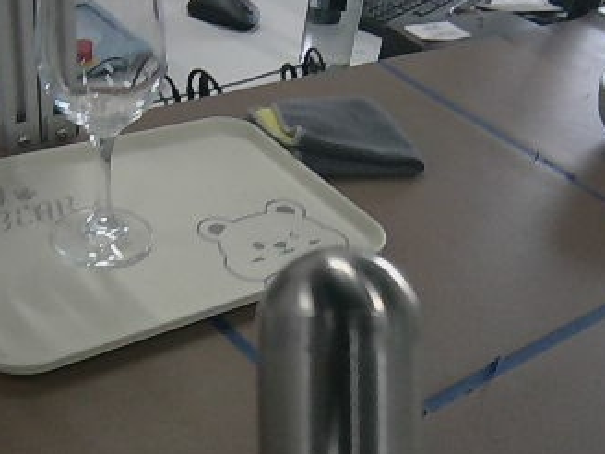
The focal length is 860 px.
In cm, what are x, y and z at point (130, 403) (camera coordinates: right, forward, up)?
(-9.8, 47.9, -10.0)

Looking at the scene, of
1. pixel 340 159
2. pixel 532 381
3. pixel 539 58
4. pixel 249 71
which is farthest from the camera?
pixel 249 71

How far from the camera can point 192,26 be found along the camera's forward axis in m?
1.214

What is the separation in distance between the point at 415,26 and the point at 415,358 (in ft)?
3.630

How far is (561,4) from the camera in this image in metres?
1.490

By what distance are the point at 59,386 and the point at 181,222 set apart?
0.604 feet

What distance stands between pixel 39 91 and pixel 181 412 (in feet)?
1.017

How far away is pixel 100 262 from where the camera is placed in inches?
22.56

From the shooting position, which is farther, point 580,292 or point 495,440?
point 580,292

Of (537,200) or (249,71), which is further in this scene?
(249,71)

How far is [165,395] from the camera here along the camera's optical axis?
19.23 inches

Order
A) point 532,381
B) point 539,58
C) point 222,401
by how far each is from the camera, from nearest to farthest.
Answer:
point 222,401
point 532,381
point 539,58

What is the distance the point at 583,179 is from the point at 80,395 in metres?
0.507

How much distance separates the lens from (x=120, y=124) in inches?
20.89

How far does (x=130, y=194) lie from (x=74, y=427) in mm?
234

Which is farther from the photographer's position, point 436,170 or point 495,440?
point 436,170

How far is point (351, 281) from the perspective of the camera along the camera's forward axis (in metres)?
0.096

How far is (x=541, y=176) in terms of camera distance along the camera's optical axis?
0.781m

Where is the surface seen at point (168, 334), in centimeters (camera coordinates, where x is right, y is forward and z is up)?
(-8.4, 53.2, -6.8)

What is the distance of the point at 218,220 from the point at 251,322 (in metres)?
0.114

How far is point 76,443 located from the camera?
1.475 feet

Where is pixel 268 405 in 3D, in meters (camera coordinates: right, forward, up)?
(-0.004, 0.097, -0.020)

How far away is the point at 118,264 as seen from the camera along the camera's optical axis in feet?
1.891
